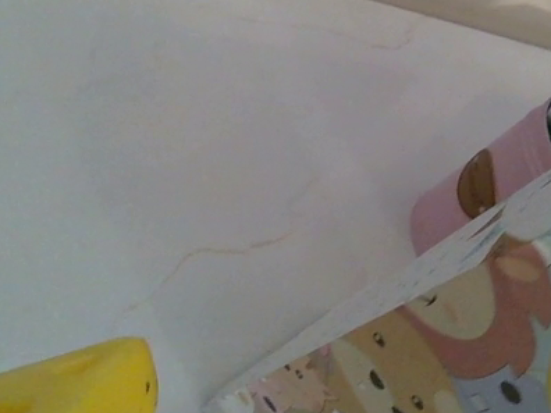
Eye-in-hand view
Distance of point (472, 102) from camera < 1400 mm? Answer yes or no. yes
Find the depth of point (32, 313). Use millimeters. Close to 324 mm.
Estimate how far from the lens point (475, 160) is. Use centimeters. Looks like 39.0 cm.
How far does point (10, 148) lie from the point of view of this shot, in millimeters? 358 mm or so.
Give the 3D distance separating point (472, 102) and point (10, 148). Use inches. roughly 16.9 in
